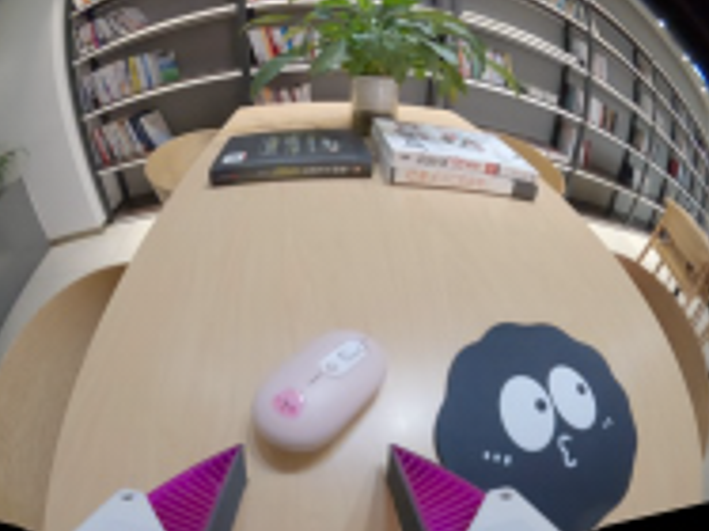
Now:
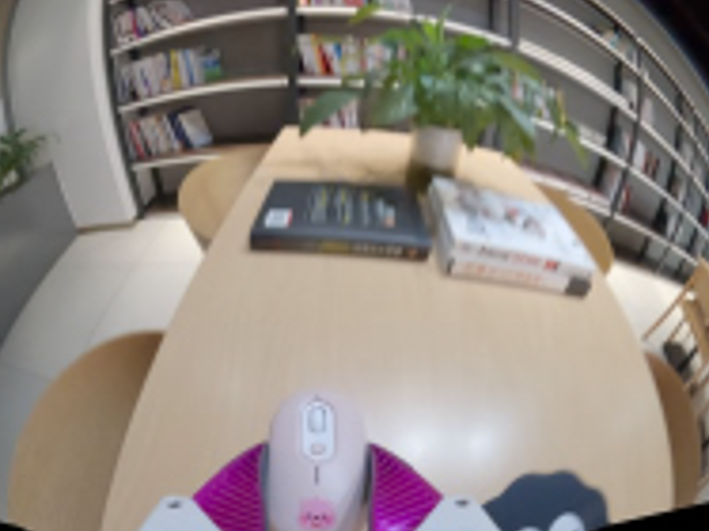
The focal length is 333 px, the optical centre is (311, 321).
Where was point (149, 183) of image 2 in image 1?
[115, 188]
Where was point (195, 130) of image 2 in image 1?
[156, 131]
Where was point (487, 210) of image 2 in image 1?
[424, 135]
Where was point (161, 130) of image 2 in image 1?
[123, 134]
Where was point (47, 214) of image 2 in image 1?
[20, 228]
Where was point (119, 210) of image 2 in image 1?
[88, 217]
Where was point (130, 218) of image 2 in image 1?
[100, 223]
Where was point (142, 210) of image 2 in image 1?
[110, 215]
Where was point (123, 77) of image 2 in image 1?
[85, 87]
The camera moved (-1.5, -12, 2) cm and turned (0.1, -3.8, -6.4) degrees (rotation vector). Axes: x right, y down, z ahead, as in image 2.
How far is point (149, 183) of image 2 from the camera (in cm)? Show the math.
Same point in image 1: (115, 188)
Lens distortion: too large to triangulate
Depth by eye ≈ 213.0 cm
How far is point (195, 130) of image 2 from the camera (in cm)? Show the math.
Same point in image 1: (156, 131)
Lens distortion: too large to triangulate
Depth by eye ≈ 170.5 cm
